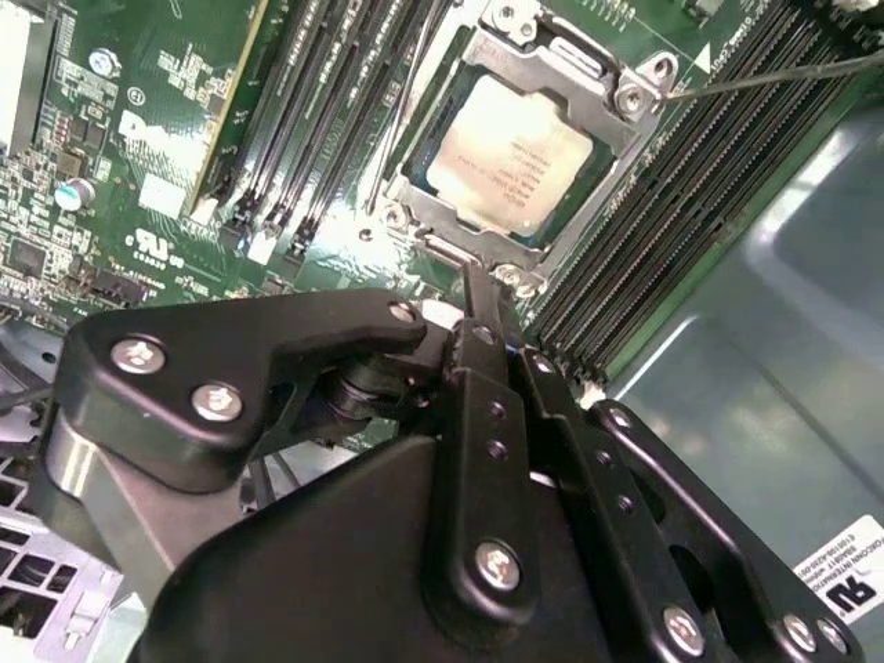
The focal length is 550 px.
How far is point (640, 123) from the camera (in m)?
0.18
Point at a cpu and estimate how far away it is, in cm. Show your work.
Position in the image: (507, 152)
Opposite edges: (470, 221), (546, 98)
Apparent size = √((546 - 470)² + (221 - 98)²) = 145 px
Actual size ≈ 4.5 cm
Distance = focal length · actual size / apparent size = 550 · 4.5 / 145 = 17.1 cm
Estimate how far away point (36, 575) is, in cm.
20.3
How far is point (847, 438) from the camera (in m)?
0.14
